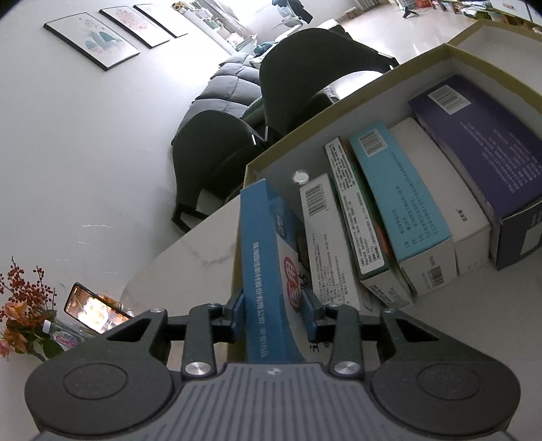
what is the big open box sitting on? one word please table
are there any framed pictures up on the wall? yes, a few are hanging at the top left.
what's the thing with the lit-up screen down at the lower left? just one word phone
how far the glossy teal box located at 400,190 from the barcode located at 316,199 7.0 cm
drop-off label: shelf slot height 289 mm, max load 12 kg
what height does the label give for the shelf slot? 289 mm
